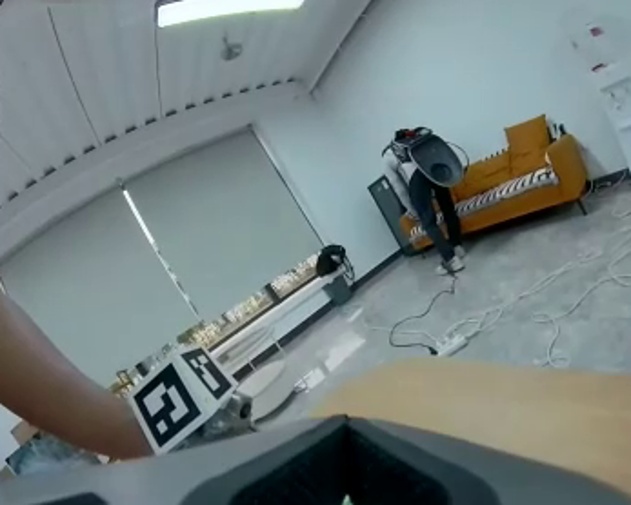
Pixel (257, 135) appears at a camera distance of 142.1 inches.
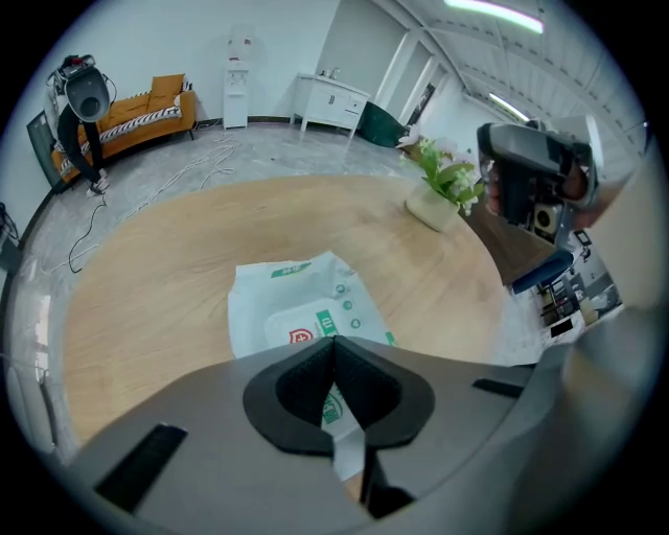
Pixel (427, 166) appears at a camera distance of 11.4 inches.
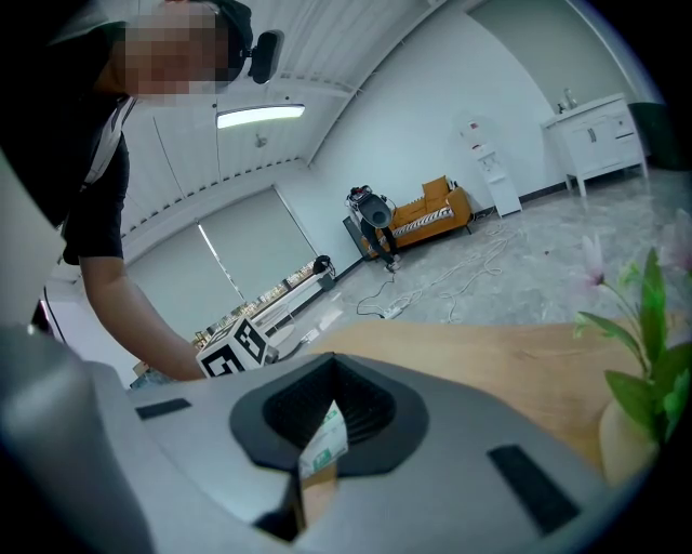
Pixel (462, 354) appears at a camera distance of 8.6 inches.
